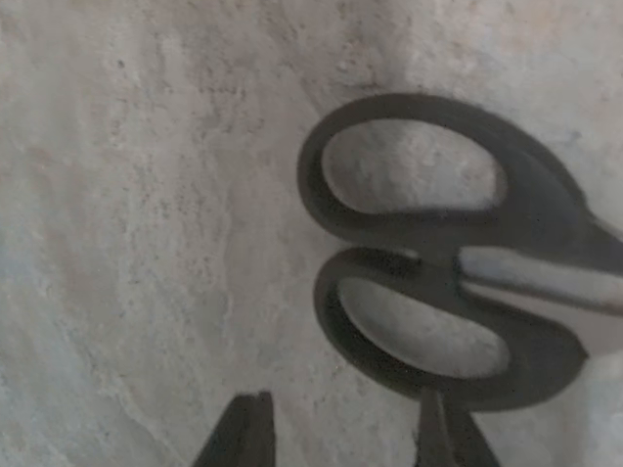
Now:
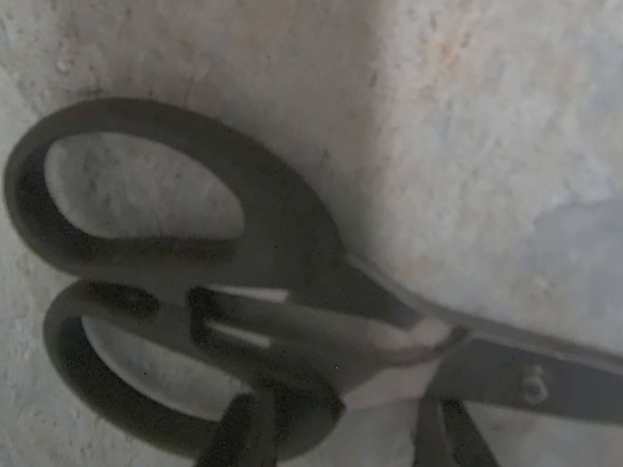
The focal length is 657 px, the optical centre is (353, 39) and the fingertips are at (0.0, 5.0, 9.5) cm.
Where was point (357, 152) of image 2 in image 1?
[605, 131]
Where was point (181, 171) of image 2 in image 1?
[440, 151]
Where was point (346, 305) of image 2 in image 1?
[594, 264]
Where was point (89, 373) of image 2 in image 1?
[344, 330]
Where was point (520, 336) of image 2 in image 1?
out of view
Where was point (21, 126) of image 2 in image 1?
[301, 116]
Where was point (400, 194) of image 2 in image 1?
out of view
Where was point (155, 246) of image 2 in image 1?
[421, 215]
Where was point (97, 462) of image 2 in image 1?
[328, 415]
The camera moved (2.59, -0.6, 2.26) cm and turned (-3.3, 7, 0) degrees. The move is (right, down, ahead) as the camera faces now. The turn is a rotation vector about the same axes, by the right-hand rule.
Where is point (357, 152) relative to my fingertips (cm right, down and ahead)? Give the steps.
Match in image 1: (605, 131)
Lens distortion: small
Without the rotation = (605, 131) rotated by (3.3, -7, 0) degrees = (515, 90)
Parallax in x = 515 - 357 = 158 px
Pixels from centre = 515 - 353 = 162 px
Depth = (focal length * move right - pixels from centre * move ahead) / parallax = (657 * 2.59 - 162 * 2.26) / 158 = (1701.63 - 366.12) / 158 = 1335.51 / 158 = 8.5 cm
Right of the camera ≈ 0.0 cm
Down from the camera ≈ 1.3 cm
Offset = (right, down, depth) - fingertips = (0.0, 1.3, 8.5) - (0.0, 5.0, 9.5) = (0.0, -3.7, -1.0) cm
Is that point where the fingertips would close? no
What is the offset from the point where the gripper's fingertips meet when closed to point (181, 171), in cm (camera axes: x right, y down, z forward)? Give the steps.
Match in image 1: (440, 151)
Lens distortion: small
Without the rotation = (440, 151) rotated by (3.3, -7, 0) degrees = (359, 112)
Parallax in x = 359 - 181 = 178 px
Pixels from centre = 359 - 353 = 6 px
Depth = (focal length * move right - pixels from centre * move ahead) / parallax = (657 * 2.59 - 6 * 2.26) / 178 = (1701.63 - 13.56) / 178 = 1688.07 / 178 = 9.5 cm
Right of the camera = (x - centre x) * depth / focal length = (181 - 353) * 9.5 / 657 = -2.5 cm
Down from the camera = (y - centre y) * depth / focal length = (171 - 39) * 9.5 / 657 = 1.9 cm
Offset = (right, down, depth) - fingertips = (-2.5, 1.9, 9.5) - (0.0, 5.0, 9.5) = (-2.5, -3.1, 0.0) cm
Is that point where the fingertips would close? no
